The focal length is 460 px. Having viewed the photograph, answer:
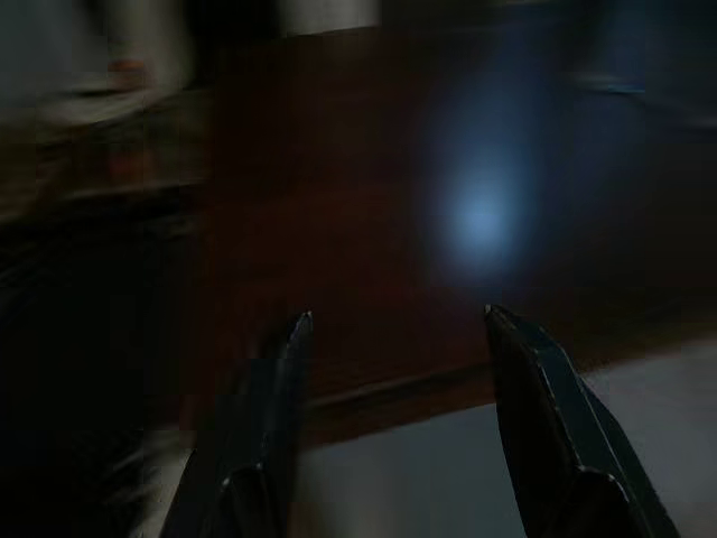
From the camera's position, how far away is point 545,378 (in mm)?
78

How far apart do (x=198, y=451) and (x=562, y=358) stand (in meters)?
0.07

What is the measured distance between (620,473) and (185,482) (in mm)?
64

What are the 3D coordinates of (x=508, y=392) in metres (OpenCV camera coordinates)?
(0.029, 0.025, 0.092)

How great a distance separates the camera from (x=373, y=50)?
82.1 cm

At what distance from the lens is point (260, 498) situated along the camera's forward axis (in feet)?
0.22

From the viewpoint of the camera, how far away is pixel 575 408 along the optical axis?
73 mm

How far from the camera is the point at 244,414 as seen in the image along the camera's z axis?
7.5 centimetres

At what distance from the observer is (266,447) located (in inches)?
2.74

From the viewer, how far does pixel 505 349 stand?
0.09m

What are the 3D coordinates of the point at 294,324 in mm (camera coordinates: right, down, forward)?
(-14, 12, 95)

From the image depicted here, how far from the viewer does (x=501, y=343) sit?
0.10m

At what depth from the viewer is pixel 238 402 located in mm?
78

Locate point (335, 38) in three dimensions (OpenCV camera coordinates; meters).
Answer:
(-0.050, -0.432, 0.861)

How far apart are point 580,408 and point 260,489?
0.169 feet
